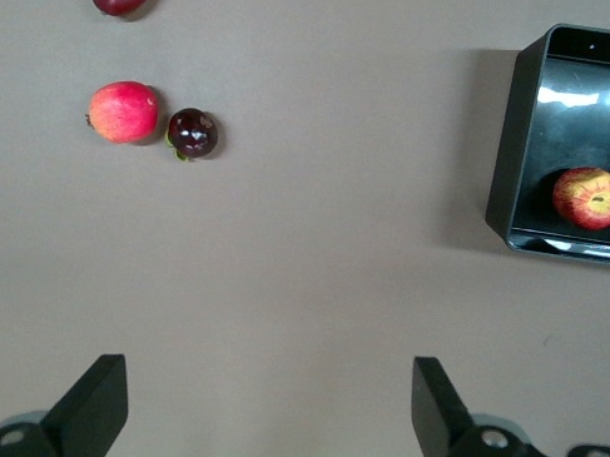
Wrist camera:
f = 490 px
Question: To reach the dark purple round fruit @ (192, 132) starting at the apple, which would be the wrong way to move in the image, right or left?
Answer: right

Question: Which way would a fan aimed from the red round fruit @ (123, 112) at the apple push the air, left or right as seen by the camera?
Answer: right

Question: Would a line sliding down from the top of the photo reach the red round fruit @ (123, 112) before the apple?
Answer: yes

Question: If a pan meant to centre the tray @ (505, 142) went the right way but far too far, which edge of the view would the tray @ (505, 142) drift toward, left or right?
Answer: left

